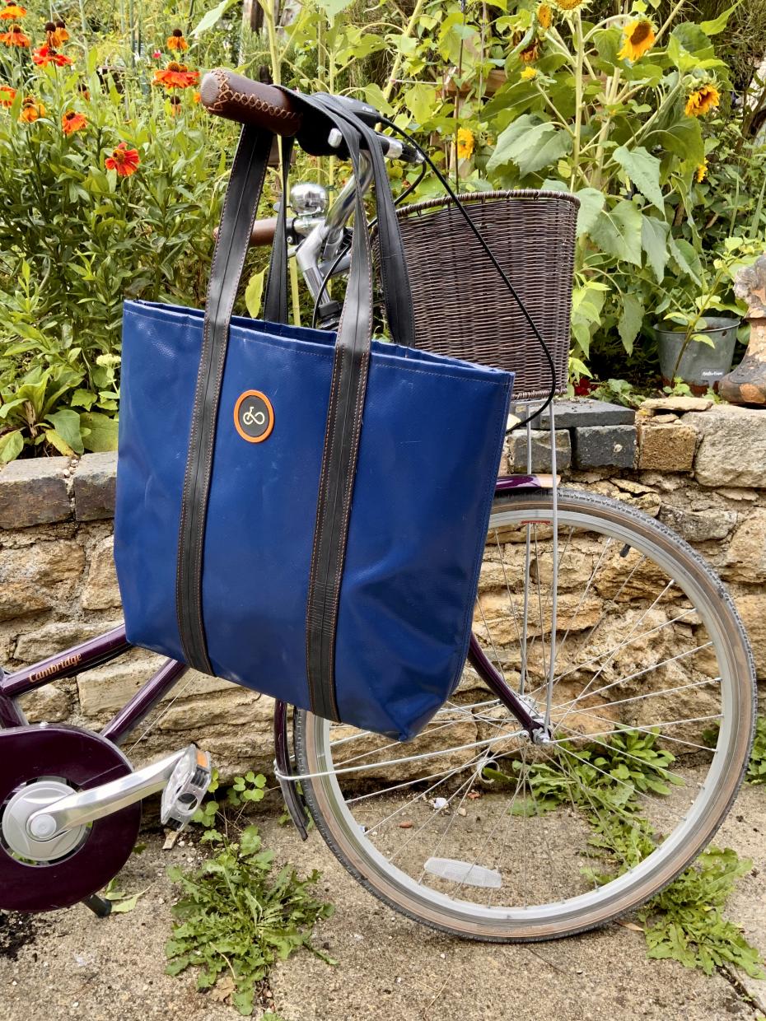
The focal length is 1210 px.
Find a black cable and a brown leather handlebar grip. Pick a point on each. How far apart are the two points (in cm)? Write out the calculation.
Black cable: at (493, 262), depth ≈ 156.6 cm
Brown leather handlebar grip: at (249, 102), depth ≈ 142.6 cm
Gap across the image ≈ 33.9 cm
Depth gap = 156.6 − 142.6 = 14.0 cm
Distance = √(gap across the image² + depth gap²) = √(33.9² + 14.0²) = 36.7 cm
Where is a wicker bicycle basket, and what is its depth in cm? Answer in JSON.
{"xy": [481, 290], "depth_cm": 165.7}
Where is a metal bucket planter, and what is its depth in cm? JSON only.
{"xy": [698, 353], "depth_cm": 266.9}
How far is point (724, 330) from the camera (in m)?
2.66
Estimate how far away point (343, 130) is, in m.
1.46
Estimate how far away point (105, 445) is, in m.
2.31
